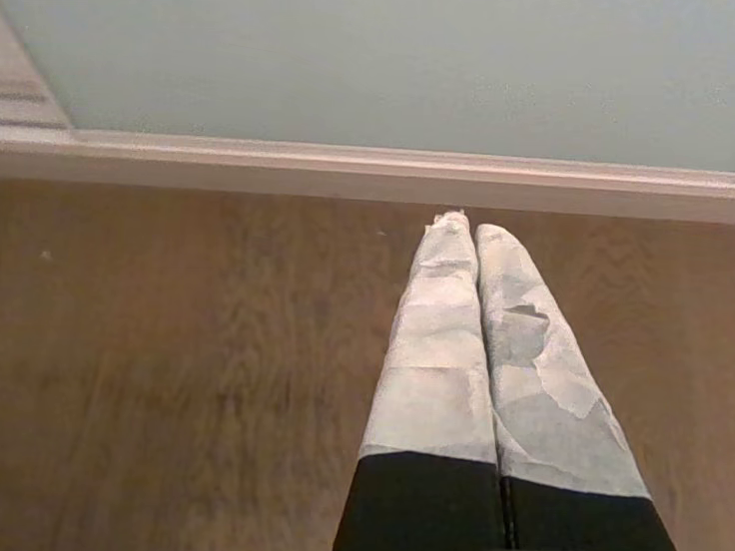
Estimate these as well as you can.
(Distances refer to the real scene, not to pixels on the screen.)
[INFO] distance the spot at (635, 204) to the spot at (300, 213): 43.2 centimeters
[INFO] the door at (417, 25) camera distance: 59.6 centimeters
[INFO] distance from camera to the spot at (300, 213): 83.7 centimeters
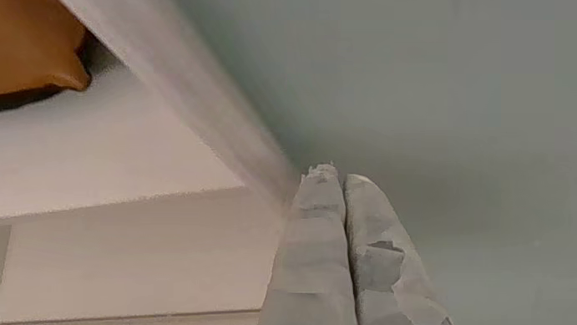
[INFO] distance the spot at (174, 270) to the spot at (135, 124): 50.8 centimeters
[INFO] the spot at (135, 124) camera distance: 45.0 centimeters
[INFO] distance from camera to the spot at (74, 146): 45.9 centimeters
